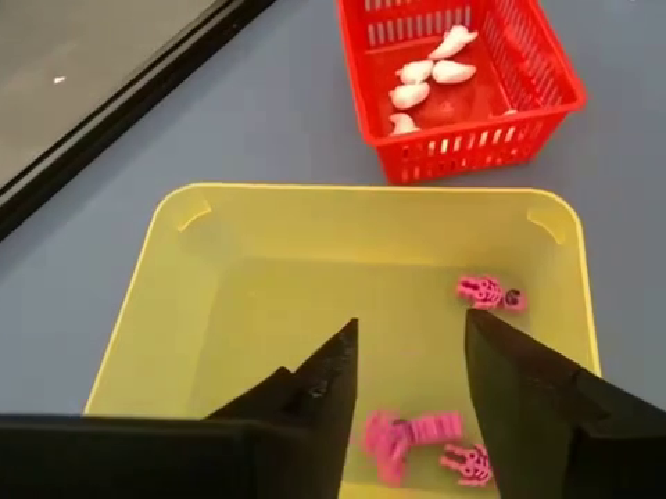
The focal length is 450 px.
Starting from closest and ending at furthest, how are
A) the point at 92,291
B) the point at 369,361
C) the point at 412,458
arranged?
the point at 412,458, the point at 369,361, the point at 92,291

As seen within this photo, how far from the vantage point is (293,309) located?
0.808ft

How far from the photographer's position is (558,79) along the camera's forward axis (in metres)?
0.229

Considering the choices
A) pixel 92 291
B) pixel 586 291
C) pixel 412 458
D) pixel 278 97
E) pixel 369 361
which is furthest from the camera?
pixel 278 97

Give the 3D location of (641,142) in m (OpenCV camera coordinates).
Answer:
(0.188, -0.066, 0.262)

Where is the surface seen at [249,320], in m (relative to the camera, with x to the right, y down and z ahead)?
(-0.045, 0.039, 0.248)

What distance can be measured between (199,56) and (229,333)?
0.225m

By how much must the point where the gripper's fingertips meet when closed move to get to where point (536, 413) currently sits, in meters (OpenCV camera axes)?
(0.014, 0.005, -0.043)

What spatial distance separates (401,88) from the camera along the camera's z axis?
0.292 meters

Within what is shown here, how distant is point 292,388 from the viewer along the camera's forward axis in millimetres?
68

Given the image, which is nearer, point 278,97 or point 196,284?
point 196,284

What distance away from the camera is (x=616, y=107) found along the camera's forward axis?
0.906ft

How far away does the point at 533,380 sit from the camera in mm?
67

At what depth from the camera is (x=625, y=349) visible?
0.686 ft

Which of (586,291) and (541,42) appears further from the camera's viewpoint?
(541,42)

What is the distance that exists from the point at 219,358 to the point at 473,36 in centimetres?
26.8

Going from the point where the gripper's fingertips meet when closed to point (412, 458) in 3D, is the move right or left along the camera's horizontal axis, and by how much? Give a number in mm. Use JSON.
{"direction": "right", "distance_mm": 20}

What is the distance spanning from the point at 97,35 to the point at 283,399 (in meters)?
2.008

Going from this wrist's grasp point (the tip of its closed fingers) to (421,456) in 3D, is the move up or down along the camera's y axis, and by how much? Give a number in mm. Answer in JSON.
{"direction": "down", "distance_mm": 74}

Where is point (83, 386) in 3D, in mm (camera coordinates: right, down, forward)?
(-133, 73, 246)

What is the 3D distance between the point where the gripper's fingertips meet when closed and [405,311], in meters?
0.129

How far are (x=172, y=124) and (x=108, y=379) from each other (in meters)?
0.209

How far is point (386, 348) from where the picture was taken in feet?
0.748

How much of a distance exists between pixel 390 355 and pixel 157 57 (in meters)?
0.277

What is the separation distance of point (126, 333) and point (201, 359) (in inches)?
2.21

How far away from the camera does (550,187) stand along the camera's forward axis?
0.845 ft

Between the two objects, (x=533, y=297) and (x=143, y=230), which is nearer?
(x=533, y=297)
